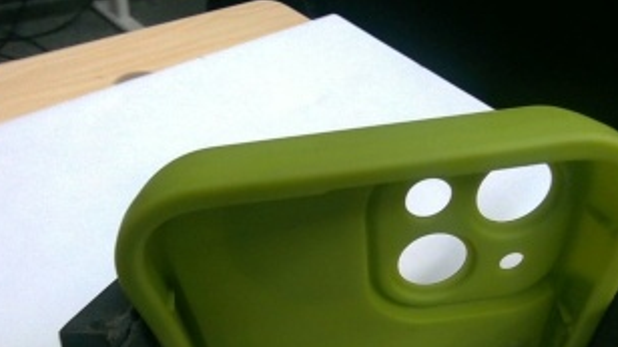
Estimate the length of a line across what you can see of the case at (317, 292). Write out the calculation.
Physical span: about 7.9 cm
Edge pixels: (127, 292), (616, 292)
Span in the image = 616 - 127 = 489 px
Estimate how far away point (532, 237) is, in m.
0.076
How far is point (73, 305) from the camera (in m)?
0.225
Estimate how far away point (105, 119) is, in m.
0.314
